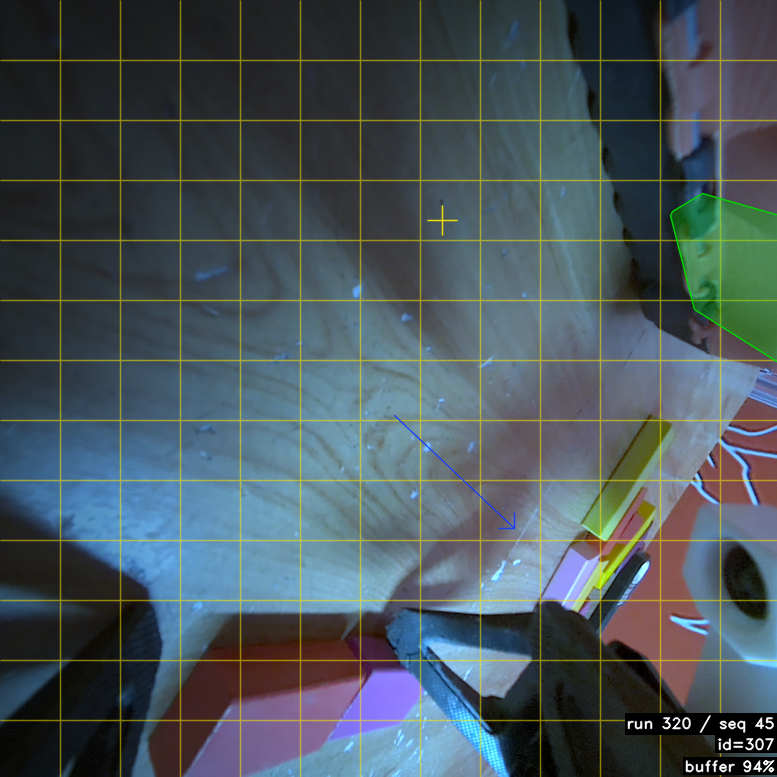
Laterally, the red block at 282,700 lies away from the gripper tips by 1.5 centimeters to the left.
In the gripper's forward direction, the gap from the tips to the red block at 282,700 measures 0.6 centimeters.
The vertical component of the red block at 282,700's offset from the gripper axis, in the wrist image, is 4.0 centimeters down.
